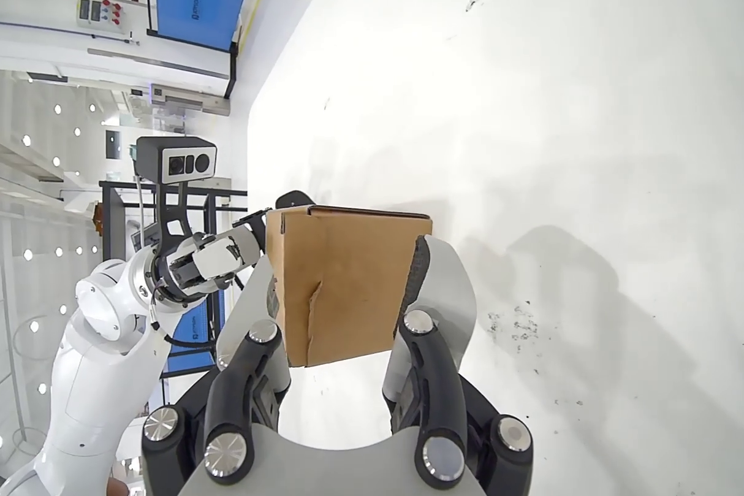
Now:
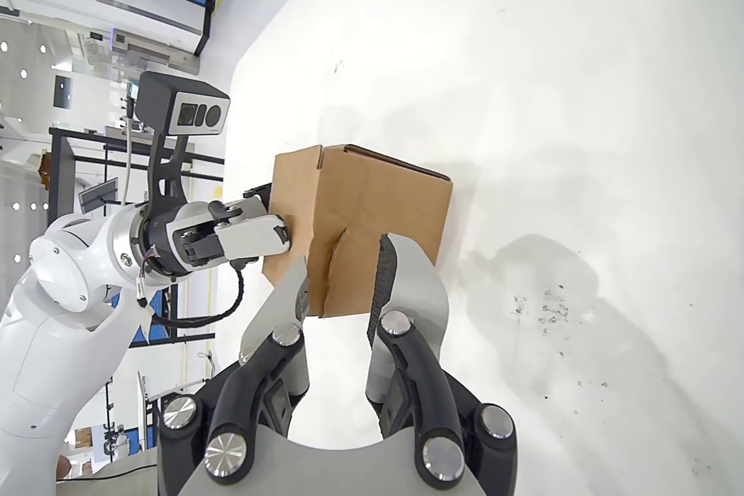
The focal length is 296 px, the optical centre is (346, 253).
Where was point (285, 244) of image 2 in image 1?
moved
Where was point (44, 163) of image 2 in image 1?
[97, 212]
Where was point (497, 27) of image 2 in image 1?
[449, 54]
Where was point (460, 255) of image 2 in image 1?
hidden
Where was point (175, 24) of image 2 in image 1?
[205, 73]
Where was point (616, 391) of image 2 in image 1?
[590, 409]
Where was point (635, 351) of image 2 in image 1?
[603, 366]
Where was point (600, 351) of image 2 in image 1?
[571, 367]
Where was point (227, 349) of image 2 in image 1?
hidden
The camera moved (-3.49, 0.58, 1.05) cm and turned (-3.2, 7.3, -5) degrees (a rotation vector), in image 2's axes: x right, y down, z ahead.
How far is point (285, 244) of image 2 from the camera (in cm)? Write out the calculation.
Same point in image 1: it moved, so can't triangulate
Depth by eye ≈ 16.2 cm
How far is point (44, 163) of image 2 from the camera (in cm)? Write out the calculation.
Same point in image 1: (97, 212)
Lens distortion: too large to triangulate
Depth by eye ≈ 89.5 cm
